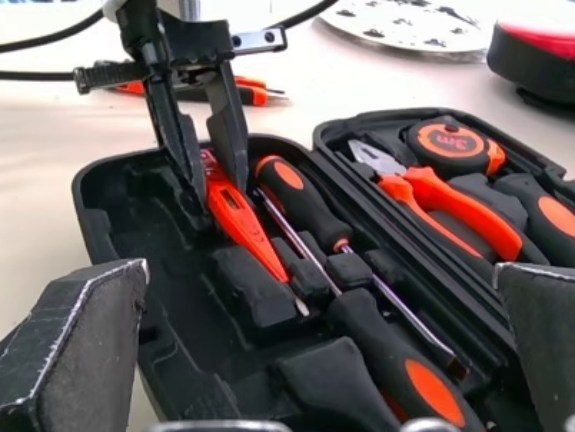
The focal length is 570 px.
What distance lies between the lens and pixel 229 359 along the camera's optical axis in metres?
0.224

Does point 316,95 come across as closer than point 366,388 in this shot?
No

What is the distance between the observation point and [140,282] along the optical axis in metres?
0.103

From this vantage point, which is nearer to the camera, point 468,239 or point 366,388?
point 366,388

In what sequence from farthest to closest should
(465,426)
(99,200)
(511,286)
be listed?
(99,200) → (465,426) → (511,286)

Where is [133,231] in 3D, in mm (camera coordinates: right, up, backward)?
(-77, -7, -286)

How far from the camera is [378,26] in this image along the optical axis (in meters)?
0.669

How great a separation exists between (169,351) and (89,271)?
129 millimetres

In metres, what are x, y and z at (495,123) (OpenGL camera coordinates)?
(0.180, 0.080, -0.497)

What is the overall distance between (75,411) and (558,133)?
0.512 m

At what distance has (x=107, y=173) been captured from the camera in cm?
29.9

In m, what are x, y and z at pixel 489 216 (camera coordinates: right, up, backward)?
(0.110, 0.000, -0.308)

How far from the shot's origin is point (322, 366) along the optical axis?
0.212 m

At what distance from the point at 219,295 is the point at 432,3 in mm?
632

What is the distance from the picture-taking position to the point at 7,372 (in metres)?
0.059

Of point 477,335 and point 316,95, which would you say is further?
point 316,95

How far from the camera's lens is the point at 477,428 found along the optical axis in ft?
0.648

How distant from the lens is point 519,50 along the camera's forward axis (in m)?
0.505

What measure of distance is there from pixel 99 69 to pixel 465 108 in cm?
33.7

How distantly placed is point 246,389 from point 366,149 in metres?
0.202

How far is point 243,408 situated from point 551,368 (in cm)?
13.6

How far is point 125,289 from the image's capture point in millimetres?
92

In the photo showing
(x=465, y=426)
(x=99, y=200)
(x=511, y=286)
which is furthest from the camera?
(x=99, y=200)
